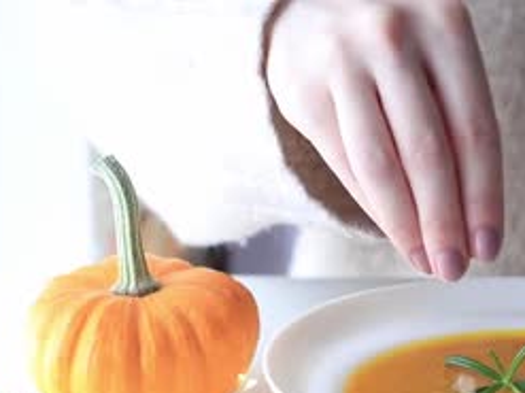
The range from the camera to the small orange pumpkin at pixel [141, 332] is 108.7 centimetres.
